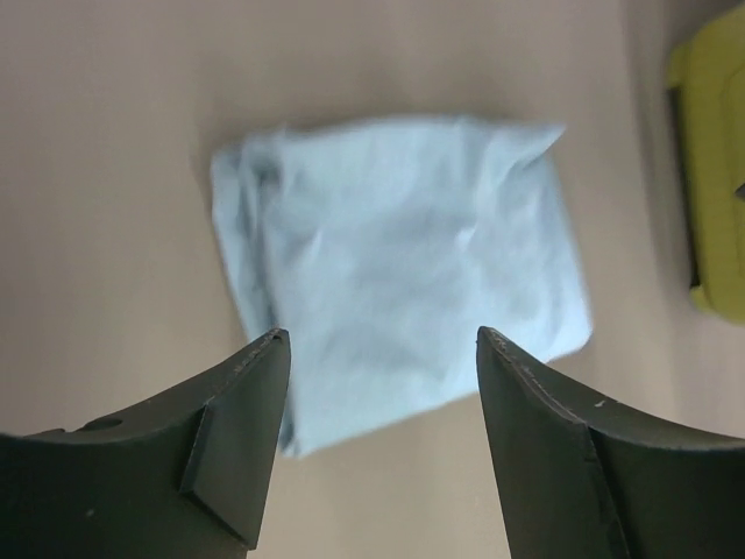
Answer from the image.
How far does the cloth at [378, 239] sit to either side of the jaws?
left: 0.2 cm

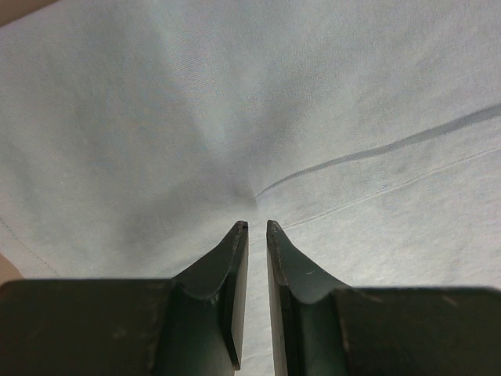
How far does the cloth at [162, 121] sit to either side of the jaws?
left: 4.6 cm

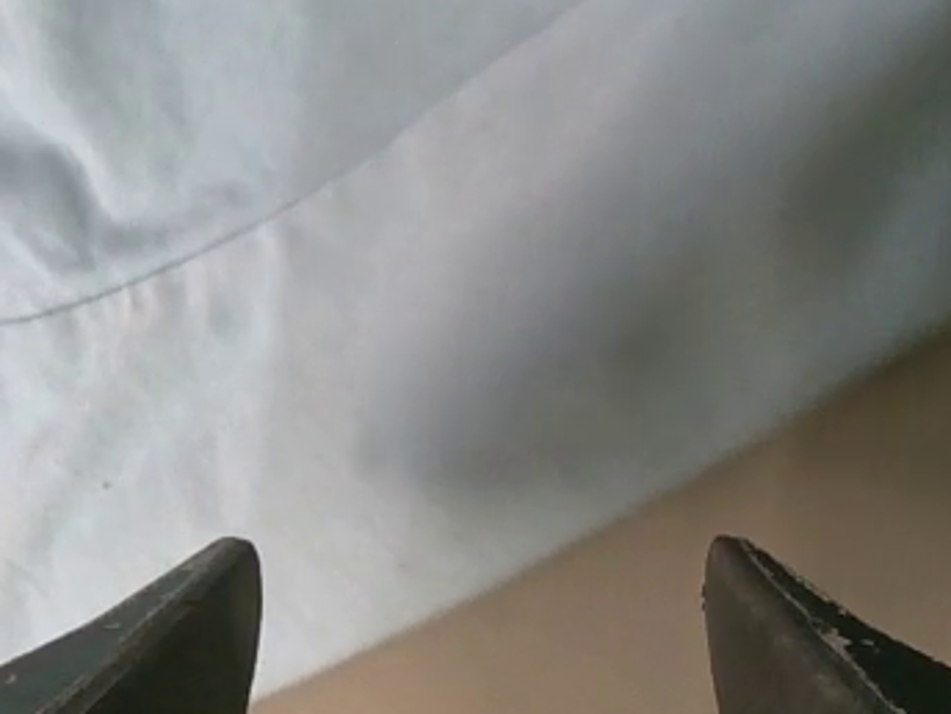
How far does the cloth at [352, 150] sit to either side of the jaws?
left: 2.2 cm

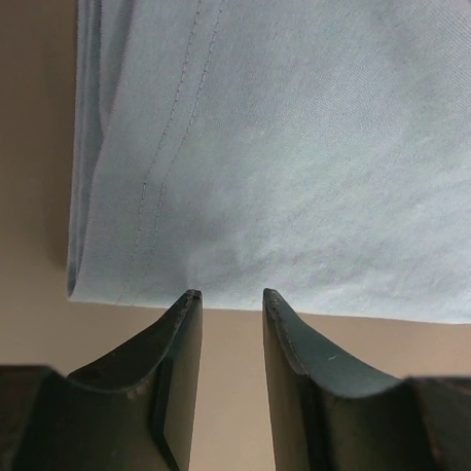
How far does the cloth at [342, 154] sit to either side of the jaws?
right: 4.1 cm

